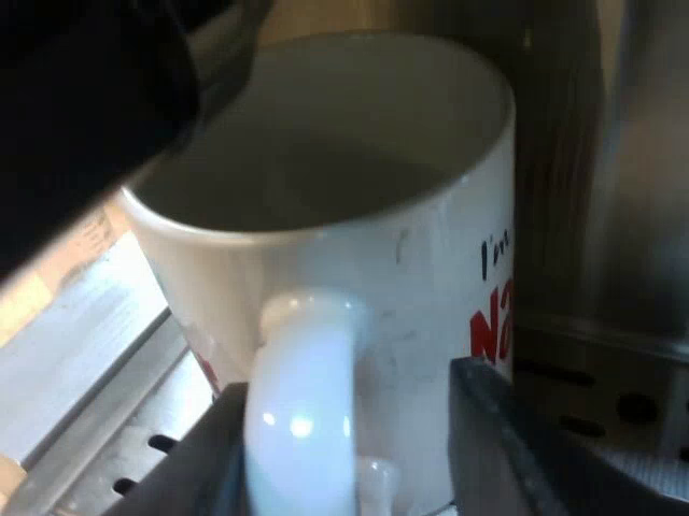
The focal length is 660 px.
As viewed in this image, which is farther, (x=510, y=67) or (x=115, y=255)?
(x=115, y=255)

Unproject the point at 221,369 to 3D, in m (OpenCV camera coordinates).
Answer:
(-0.027, 0.020, 0.133)

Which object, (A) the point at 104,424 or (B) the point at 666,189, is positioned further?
(A) the point at 104,424

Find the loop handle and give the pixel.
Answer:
(307, 407)

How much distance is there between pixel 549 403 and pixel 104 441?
0.133 meters

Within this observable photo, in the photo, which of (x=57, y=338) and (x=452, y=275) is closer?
(x=452, y=275)

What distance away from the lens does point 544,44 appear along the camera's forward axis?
0.151m

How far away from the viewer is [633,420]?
0.178m

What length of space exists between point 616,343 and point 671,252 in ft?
0.118

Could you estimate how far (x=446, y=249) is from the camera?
116 mm

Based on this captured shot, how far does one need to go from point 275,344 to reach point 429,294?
0.029m

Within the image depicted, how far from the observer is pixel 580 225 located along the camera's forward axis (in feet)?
0.587

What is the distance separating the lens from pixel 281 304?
0.111 meters

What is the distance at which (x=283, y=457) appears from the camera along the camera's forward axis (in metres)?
0.097

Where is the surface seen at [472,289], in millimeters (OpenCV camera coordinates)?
(23, 4, 127)

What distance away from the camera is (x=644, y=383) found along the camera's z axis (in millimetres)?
186

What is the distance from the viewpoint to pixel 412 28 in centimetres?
16.2

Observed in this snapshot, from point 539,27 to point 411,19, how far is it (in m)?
0.031
